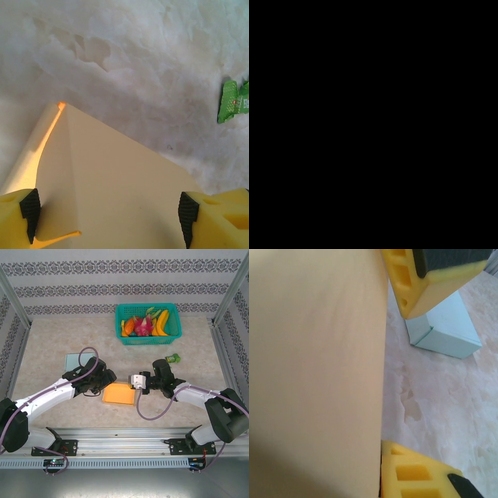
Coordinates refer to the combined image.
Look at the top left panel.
Distance from the claw tips to the green wrapper seen at (246, 97) is estimated at 33 cm.
